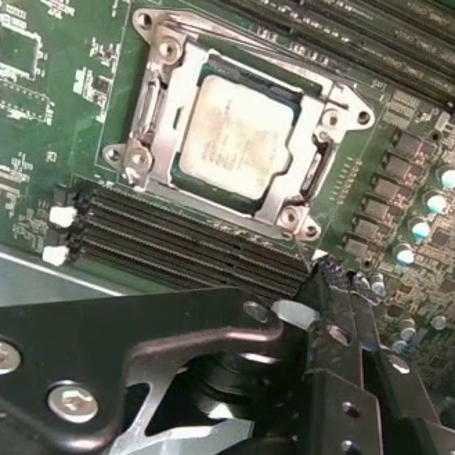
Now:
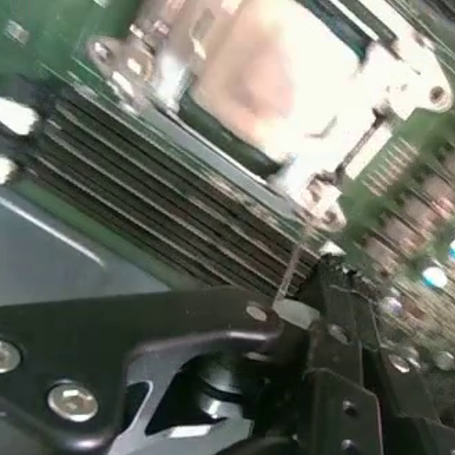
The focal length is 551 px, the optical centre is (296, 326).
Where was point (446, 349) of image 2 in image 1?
[439, 313]
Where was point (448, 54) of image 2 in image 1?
[365, 87]
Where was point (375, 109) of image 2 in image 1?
[316, 141]
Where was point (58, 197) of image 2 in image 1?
[106, 264]
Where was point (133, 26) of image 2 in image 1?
[131, 133]
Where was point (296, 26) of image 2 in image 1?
[242, 101]
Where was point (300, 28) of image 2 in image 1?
[246, 101]
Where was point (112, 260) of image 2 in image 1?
hidden
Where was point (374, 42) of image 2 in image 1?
[302, 94]
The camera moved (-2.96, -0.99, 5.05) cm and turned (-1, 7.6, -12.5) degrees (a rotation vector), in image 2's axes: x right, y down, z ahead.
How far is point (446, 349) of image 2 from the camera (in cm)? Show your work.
Match in image 1: (439, 313)
Lens distortion: small
With the camera's turn undone = (439, 313) rotated by (1, -7.6, 12.5) degrees = (364, 327)
Disparity in x = 364 - 446 = -82 px
Pixels from centre = 364 - 296 = 68 px
Depth = (focal length * move right - pixels from centre * move ahead) / disparity = (551 * (-2.96) - 68 * 5.05) / (-82) = (-1630.96 - 343.4) / (-82) = -1974.36 / (-82) = 24.1 cm
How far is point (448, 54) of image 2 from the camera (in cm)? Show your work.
Match in image 1: (365, 87)
Lens distortion: small
With the camera's turn undone = (365, 87) rotated by (1, -7.6, 12.5) degrees = (343, 92)
Disparity in x = 343 - 448 = -105 px
Pixels from centre = 343 - 296 = 47 px
Depth = (focal length * move right - pixels from centre * move ahead) / disparity = (551 * (-2.96) - 47 * 5.05) / (-105) = (-1630.96 - 237.35) / (-105) = -1868.31 / (-105) = 17.8 cm
